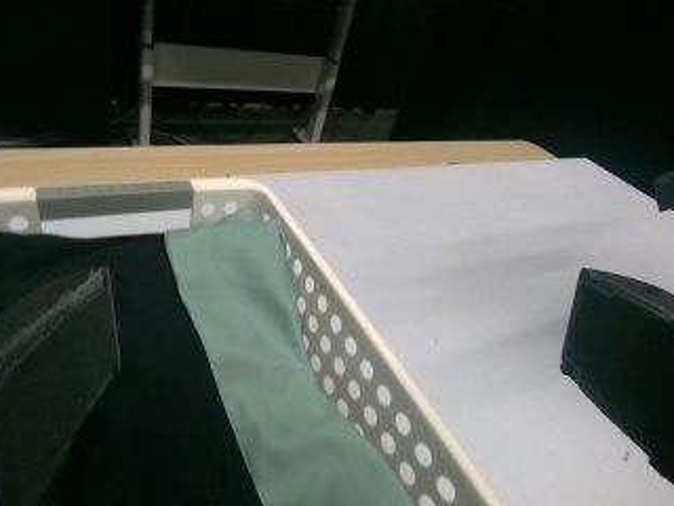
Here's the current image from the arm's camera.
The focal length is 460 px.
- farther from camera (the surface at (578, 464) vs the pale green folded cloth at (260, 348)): surface at (578, 464)
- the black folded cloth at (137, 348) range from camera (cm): 17.4
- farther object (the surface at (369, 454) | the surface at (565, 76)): surface at (565, 76)
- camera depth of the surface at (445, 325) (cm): 34.7
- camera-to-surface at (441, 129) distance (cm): 177.5
